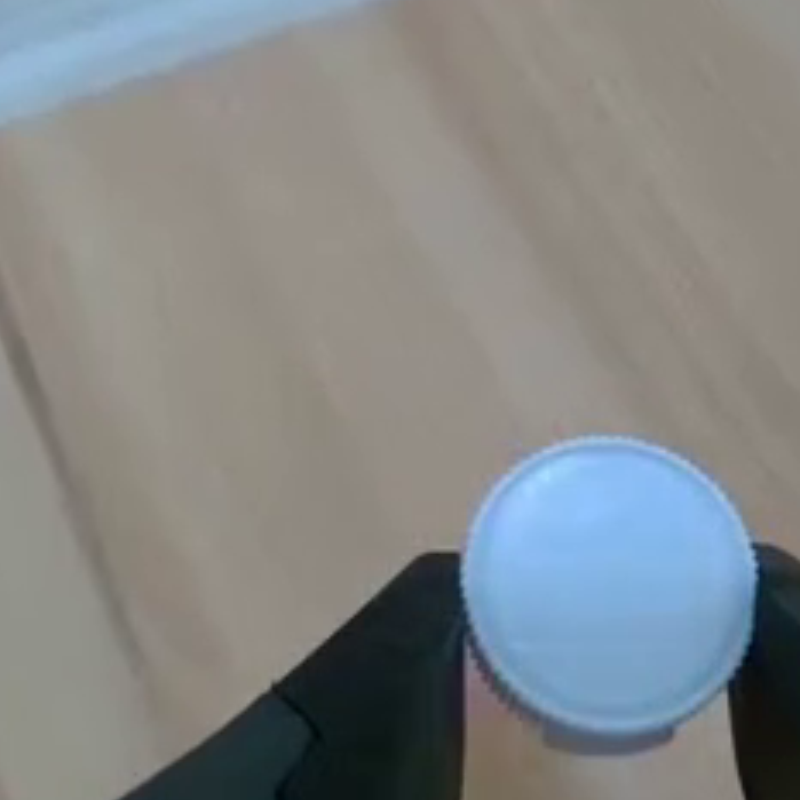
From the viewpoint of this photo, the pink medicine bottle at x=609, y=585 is 9 centimetres away.
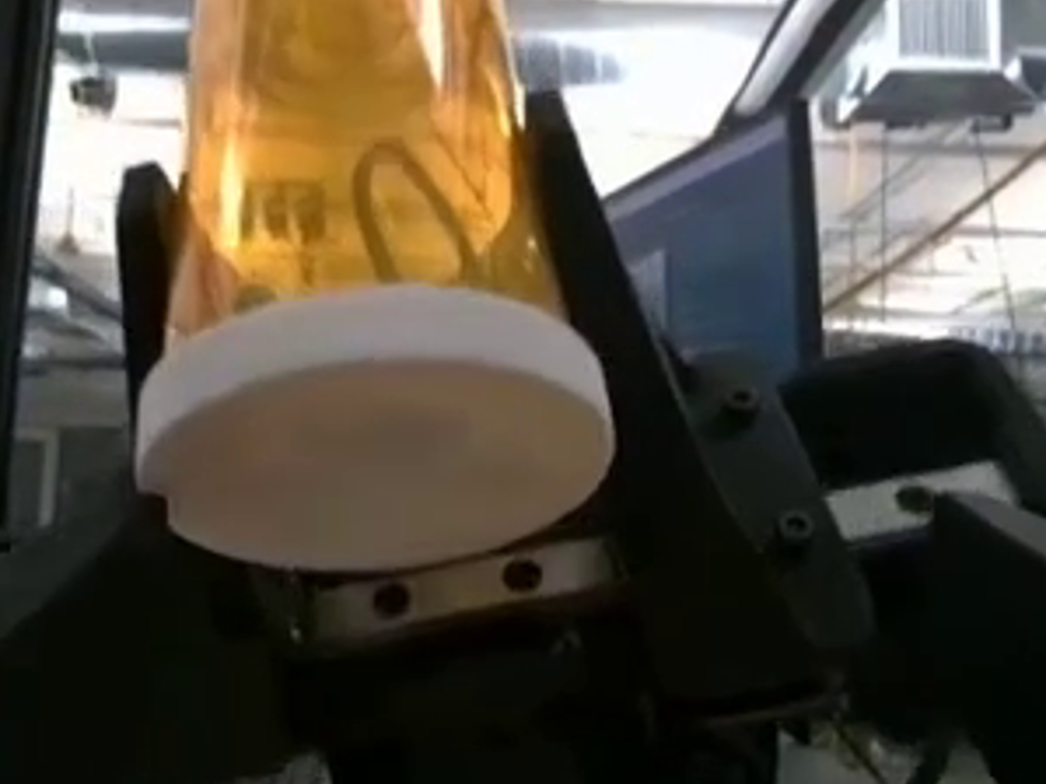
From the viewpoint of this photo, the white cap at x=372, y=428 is 10 centimetres away.
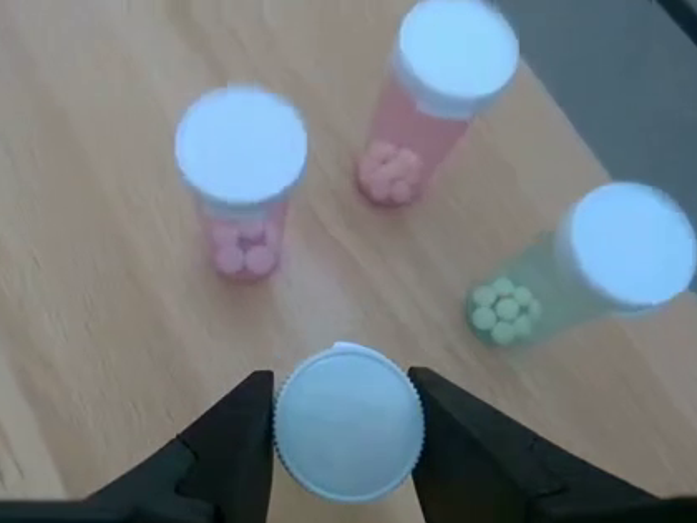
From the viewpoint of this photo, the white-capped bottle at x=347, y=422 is 9 centimetres away.
